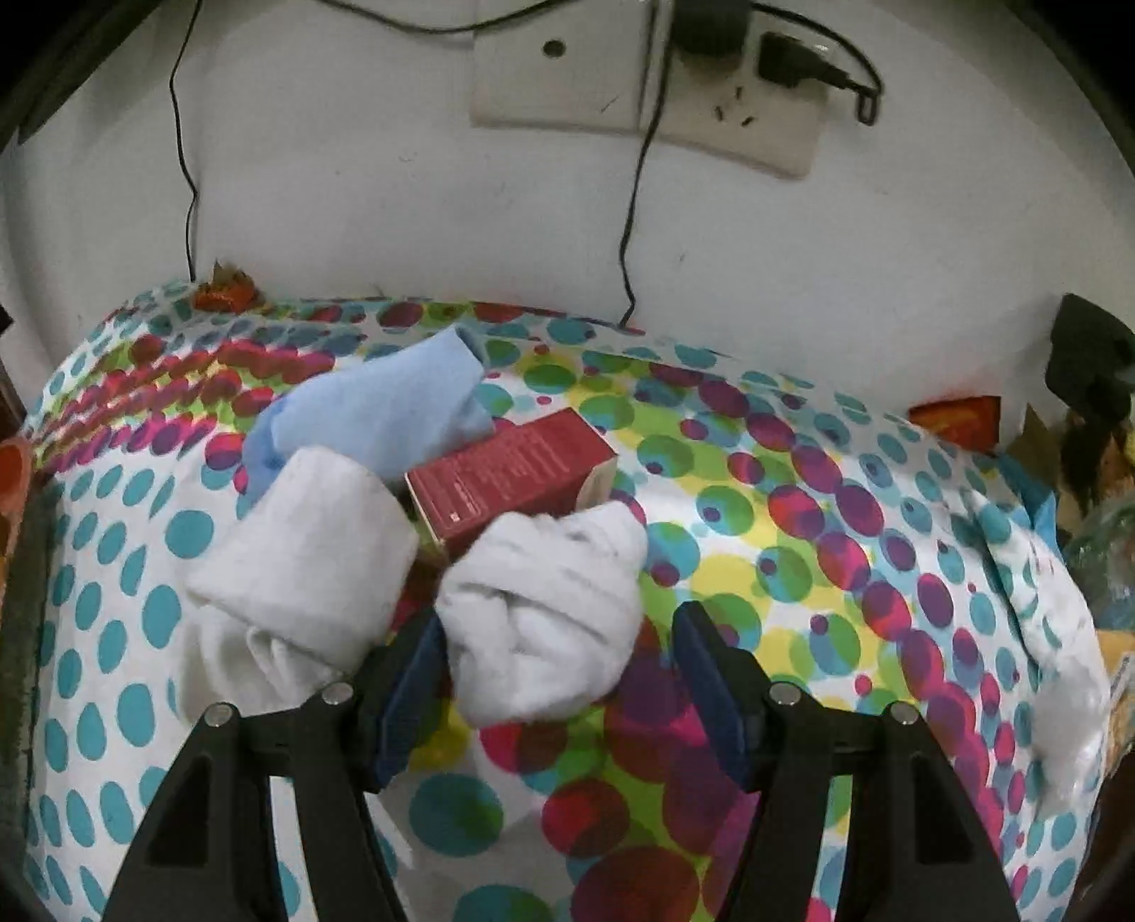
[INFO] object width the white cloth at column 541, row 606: 5 cm.
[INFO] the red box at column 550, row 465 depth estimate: 13 cm.
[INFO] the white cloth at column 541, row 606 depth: 10 cm.
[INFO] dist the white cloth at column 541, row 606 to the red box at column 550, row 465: 5 cm.
